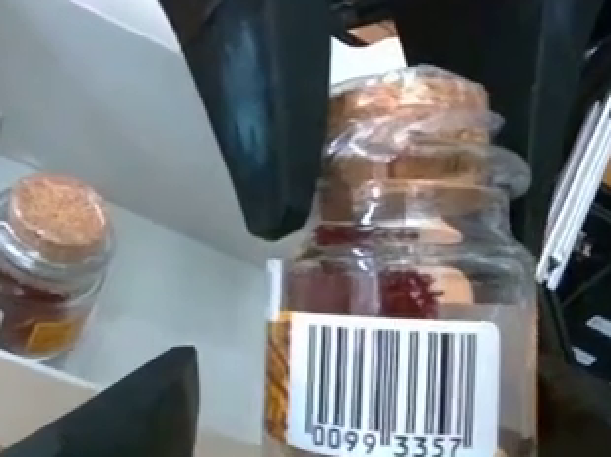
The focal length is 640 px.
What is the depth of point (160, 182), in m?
0.270
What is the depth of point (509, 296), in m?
0.081
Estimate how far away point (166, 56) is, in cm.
23.4
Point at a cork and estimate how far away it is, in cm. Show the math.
Pixel: (60, 223)
Endpoints: (8, 219), (107, 219)
Apparent size = 107 − 8 = 99 px
True size ≈ 2.7 cm
Distance = focal length × true size / apparent size = 640 × 2.7 / 99 = 17.5 cm
